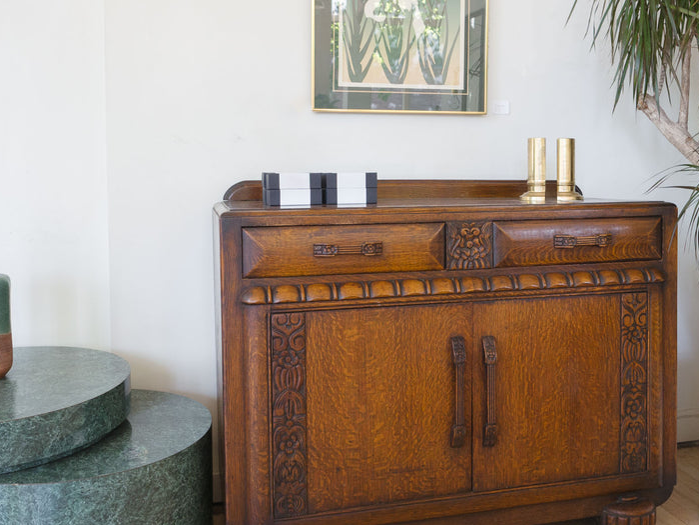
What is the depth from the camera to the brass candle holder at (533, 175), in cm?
235.5
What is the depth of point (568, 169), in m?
2.369
